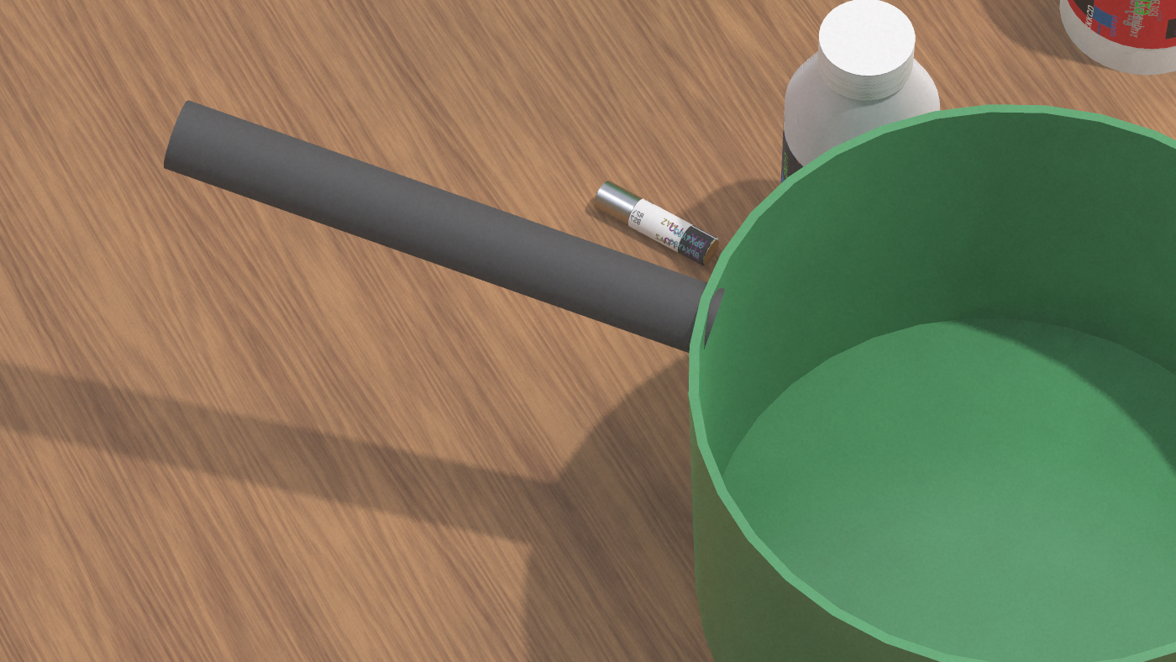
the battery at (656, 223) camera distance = 1.38 m.
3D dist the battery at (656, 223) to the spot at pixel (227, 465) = 0.17 m.
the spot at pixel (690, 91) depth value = 1.42 m.
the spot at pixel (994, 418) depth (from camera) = 1.34 m.
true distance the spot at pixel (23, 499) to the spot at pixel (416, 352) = 0.14 m.
